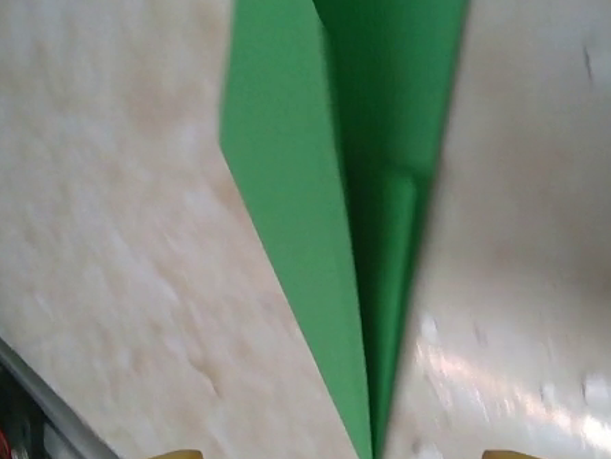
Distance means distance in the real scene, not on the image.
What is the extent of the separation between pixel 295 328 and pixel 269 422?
0.04 meters

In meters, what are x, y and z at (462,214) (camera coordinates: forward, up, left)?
(0.141, 0.004, -0.041)

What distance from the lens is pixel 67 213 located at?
0.32 metres

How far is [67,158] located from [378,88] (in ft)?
0.72

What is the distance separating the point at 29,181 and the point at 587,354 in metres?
0.34

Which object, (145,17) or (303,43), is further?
(145,17)

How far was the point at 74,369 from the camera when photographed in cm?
33.0

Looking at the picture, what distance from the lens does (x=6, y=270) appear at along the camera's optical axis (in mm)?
403

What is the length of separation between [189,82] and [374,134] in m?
0.10

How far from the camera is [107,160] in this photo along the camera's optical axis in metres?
0.28

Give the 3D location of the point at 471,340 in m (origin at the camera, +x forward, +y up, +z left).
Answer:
(0.140, -0.030, -0.045)

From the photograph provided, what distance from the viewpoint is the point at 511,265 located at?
132mm

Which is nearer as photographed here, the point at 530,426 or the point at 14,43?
the point at 530,426

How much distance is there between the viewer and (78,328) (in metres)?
0.32

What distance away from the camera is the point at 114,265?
11.16 inches

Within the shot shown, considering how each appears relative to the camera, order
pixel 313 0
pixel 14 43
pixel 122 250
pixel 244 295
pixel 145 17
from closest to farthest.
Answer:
pixel 313 0 < pixel 244 295 < pixel 145 17 < pixel 122 250 < pixel 14 43

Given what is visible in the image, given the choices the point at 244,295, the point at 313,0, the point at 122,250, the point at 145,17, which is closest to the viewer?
the point at 313,0

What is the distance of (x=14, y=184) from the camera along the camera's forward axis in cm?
37.6

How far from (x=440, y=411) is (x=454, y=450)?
1.1cm

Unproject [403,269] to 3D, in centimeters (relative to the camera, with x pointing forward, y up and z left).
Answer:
(15.3, -1.1, -2.8)

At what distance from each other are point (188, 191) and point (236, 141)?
0.124 ft

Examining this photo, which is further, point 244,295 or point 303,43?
point 244,295

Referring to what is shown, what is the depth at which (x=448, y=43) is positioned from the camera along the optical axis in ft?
0.46
